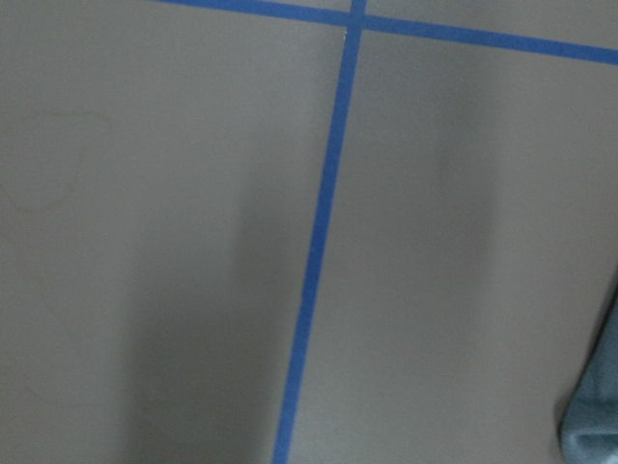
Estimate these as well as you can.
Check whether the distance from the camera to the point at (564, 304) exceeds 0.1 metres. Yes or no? yes
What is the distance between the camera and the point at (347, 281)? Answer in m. approximately 0.295 metres
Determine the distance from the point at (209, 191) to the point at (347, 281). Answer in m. approximately 0.110 metres
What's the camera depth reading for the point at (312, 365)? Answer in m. approximately 0.294 metres
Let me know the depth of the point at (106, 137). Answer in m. approximately 0.303 metres
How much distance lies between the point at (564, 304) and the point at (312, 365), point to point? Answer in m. approximately 0.169 metres
